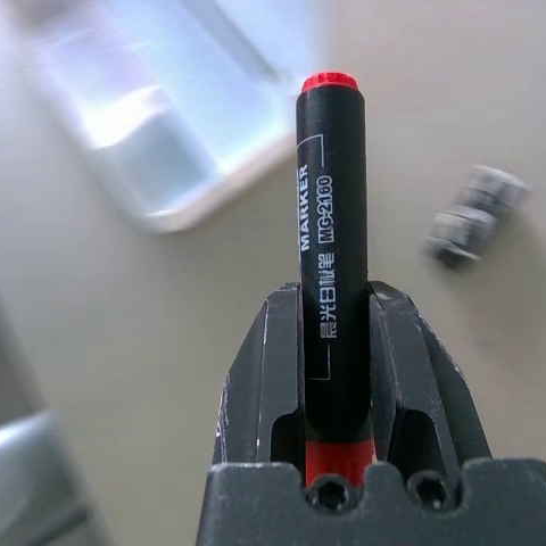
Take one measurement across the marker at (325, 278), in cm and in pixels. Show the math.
Physical span: about 1.7 cm
Edge pixels: (301, 279), (367, 278)
Span in the image = sqrt((367 - 301)^2 + (279 - 278)^2) = 66 px
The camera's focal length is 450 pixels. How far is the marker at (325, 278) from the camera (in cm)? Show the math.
Depth = focal length * physical span / span in the image = 450 * 1.7 / 66 = 11.6 cm
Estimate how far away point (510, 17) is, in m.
0.20
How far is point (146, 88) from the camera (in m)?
0.21
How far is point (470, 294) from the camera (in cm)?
17.2
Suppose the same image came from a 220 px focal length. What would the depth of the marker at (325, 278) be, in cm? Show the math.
Depth = focal length * physical span / span in the image = 220 * 1.7 / 66 = 5.7 cm
